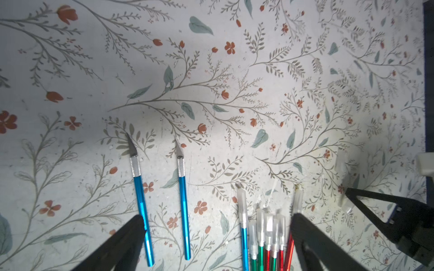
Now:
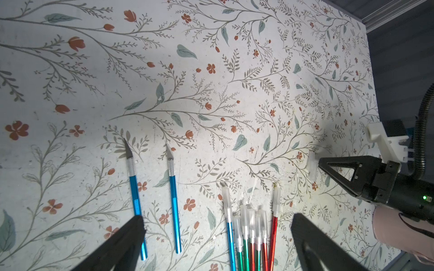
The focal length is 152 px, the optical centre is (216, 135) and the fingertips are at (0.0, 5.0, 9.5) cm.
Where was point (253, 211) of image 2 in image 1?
[271, 215]
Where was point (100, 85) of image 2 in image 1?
[98, 68]
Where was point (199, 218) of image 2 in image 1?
[210, 222]
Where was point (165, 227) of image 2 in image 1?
[173, 232]
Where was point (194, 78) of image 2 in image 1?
[210, 60]
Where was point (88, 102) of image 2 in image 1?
[84, 89]
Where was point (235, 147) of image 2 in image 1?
[254, 144]
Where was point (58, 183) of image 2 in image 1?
[54, 182]
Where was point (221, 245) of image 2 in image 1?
[233, 251]
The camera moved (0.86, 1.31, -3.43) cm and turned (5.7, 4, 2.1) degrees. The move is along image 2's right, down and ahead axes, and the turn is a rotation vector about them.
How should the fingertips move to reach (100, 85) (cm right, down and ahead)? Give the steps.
Same point in image 1: (98, 68)
Lens distortion: small
Corrected for the turn = (98, 68) rotated by (-5.7, -4, -2.1) degrees = (83, 87)
Shift in x = 83 − 100 = -17 px
Pixels from centre = 83 − 216 = -133 px
Depth = (focal length × move right − pixels from centre × move ahead) / shift = (152 × 0.86 − (-133) × (-3.43)) / (-17) = (130.72 − 456.19) / (-17) = -325.47 / (-17) = 19.1 cm
Right of the camera ≈ -14.6 cm
Down from the camera ≈ -5.9 cm
From the fingertips = (right, down, depth) − fingertips = (-14.6, -5.9, 19.1) − (0.0, 5.0, 9.5) = (-14.6, -10.9, 9.6) cm
Between the fingers? no
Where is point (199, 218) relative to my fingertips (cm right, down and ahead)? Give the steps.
Same point in image 1: (210, 222)
Lens distortion: small
Corrected for the turn = (210, 222) rotated by (-5.7, -4, -2.1) degrees = (202, 244)
Shift in y = 244 − 218 = 26 px
Pixels from centre = 244 − 135 = 109 px
Depth = (focal length × move down − pixels from centre × move ahead) / shift = (152 × 1.31 − 109 × (-3.43)) / 26 = (199.12 − (-373.87)) / 26 = 572.99 / 26 = 22.0 cm
Right of the camera ≈ -2.5 cm
Down from the camera ≈ 11.3 cm
From the fingertips = (right, down, depth) − fingertips = (-2.5, 11.3, 22.0) − (0.0, 5.0, 9.5) = (-2.5, 6.3, 12.5) cm
Between the fingers? no
